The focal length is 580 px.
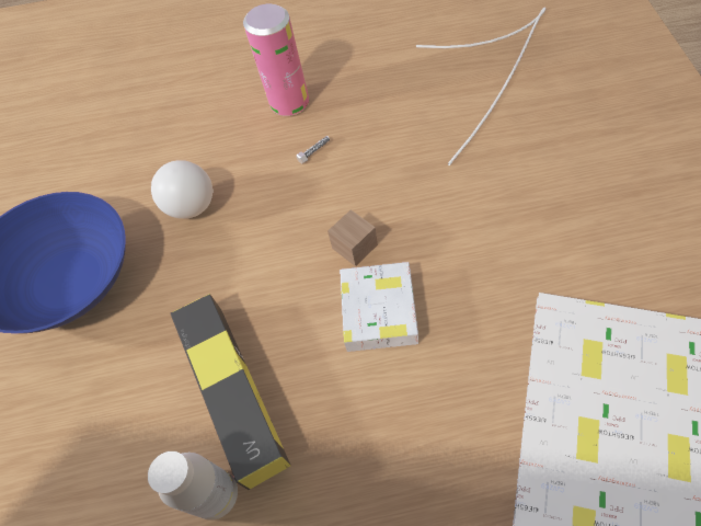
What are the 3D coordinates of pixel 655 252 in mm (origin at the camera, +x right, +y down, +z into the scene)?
(332, -11, 604)

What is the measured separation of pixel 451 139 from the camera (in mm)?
717

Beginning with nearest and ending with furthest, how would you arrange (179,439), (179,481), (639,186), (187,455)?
(179,481) < (187,455) < (179,439) < (639,186)

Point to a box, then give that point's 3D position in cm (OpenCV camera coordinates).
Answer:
(229, 393), at (-11.1, 12.1, 54.2)

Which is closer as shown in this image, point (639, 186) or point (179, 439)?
point (179, 439)

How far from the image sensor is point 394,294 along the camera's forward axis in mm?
588

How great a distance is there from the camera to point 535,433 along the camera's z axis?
1.687 feet

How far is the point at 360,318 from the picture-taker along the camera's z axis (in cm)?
57.9

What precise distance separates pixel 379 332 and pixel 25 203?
1.401ft

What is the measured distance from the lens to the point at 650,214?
0.629 meters

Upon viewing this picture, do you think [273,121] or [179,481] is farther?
[273,121]

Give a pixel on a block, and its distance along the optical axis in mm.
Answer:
(353, 238), 616 mm

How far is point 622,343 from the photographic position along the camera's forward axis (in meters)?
0.545

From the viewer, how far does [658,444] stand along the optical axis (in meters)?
0.495

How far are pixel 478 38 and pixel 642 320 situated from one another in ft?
1.521

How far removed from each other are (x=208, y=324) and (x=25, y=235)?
0.267 m

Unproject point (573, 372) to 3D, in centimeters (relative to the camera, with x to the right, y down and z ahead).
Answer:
(21.4, 10.4, 53.8)

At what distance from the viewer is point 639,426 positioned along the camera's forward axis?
1.657ft

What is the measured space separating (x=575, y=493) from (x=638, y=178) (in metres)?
0.373
